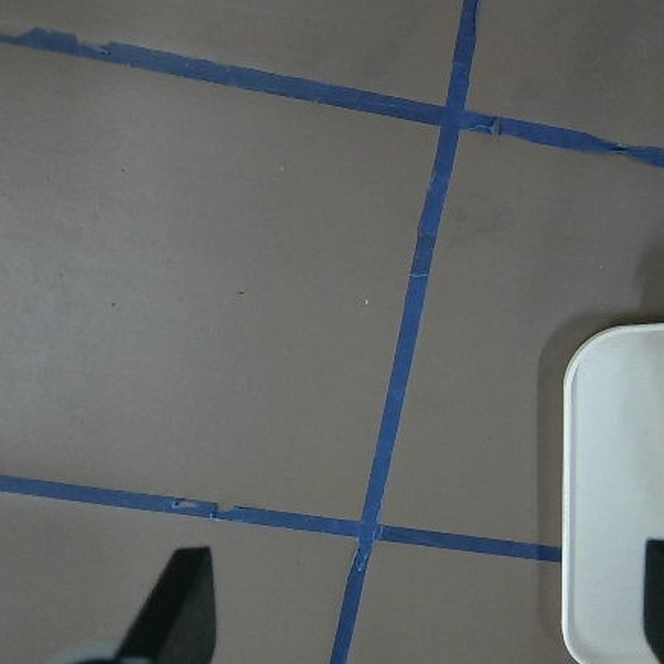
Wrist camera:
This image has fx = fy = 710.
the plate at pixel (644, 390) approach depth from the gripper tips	24.1 cm
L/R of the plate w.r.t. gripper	Right
